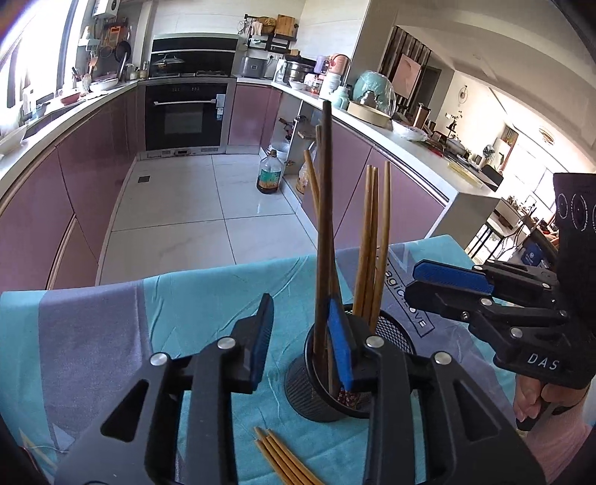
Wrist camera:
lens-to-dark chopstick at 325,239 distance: 116 mm
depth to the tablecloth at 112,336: 160 mm
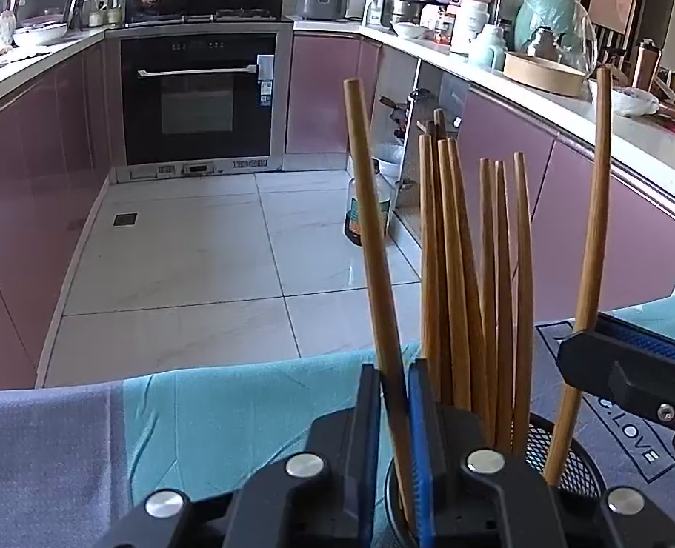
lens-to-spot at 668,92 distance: 2116 mm
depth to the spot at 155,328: 1369 mm
